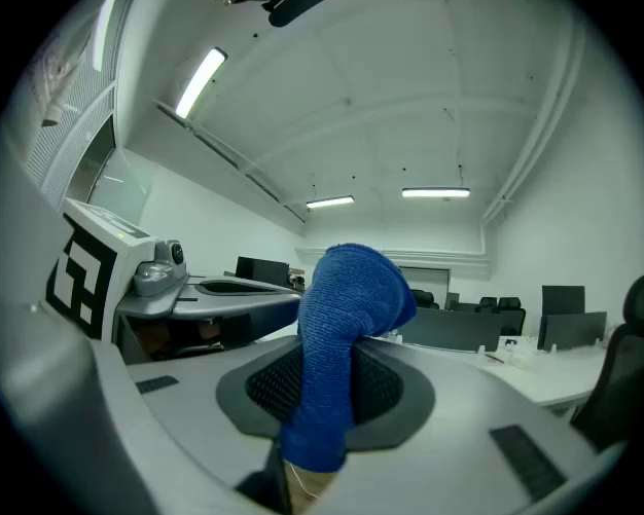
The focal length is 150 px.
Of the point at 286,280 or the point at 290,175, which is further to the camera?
the point at 290,175

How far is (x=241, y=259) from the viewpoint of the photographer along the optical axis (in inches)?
57.40

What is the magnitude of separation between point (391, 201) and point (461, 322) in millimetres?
3415

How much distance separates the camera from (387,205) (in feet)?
12.005

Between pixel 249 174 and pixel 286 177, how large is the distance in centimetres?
96.7

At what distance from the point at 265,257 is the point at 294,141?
8.812 feet

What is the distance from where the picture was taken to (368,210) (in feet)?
13.091

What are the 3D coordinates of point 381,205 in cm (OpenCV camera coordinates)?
(149.6, -133.8, 368.3)

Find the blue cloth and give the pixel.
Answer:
(342, 325)

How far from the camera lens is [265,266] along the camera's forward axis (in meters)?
1.368

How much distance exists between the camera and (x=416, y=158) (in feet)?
6.994

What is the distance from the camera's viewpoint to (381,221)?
377.2 centimetres

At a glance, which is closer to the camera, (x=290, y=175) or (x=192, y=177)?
(x=192, y=177)

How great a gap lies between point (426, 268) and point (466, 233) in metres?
1.234

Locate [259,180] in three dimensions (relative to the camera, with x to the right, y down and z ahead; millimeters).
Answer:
(-1599, -1976, 3606)

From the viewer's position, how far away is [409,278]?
3519mm

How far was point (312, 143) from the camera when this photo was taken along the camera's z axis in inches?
92.46
